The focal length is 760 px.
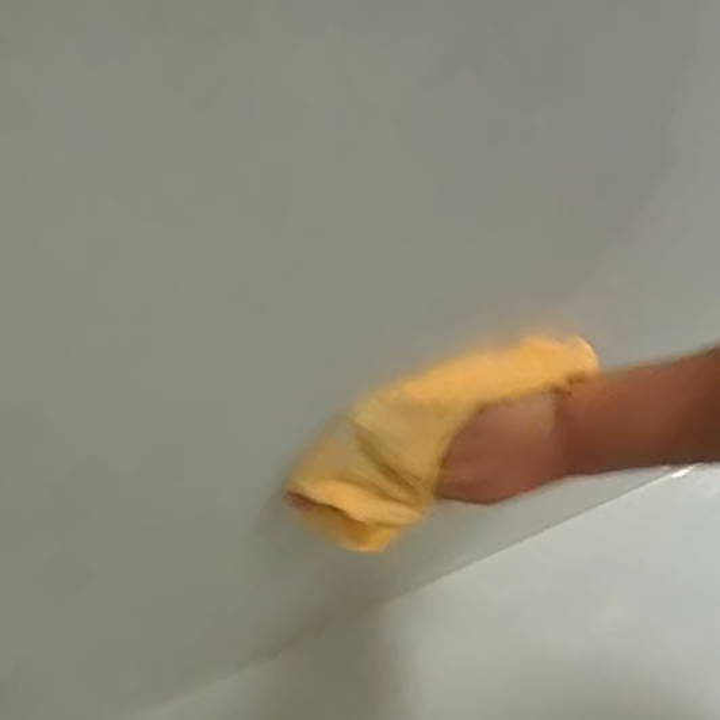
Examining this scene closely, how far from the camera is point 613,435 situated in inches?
16.16

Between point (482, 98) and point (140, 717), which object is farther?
point (140, 717)

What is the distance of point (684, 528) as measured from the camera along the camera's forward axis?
0.660 meters

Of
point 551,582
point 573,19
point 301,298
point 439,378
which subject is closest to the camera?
point 573,19

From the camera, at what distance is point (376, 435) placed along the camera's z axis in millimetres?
388

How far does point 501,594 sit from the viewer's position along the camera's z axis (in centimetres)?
71.0

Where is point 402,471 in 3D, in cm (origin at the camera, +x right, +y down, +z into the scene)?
(2.3, 5.9, 40.6)

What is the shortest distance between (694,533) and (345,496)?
1.286 ft

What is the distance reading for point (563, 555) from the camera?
0.692 m

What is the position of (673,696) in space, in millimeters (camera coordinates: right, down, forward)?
(285, 306, 693)

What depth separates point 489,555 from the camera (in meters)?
0.704

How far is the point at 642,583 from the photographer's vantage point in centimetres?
68.1

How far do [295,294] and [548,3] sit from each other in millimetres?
338

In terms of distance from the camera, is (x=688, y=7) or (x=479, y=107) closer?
(x=688, y=7)

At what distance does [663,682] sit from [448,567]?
0.718 feet

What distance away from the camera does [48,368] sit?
27.76 inches

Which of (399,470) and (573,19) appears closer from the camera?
(573,19)

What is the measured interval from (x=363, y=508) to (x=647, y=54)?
0.867ft

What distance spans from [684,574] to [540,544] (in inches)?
4.93

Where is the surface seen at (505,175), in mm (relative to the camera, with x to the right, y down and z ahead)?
(81, -103, 426)

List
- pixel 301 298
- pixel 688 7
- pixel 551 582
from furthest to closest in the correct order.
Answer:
pixel 551 582
pixel 301 298
pixel 688 7

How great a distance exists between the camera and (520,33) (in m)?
0.366
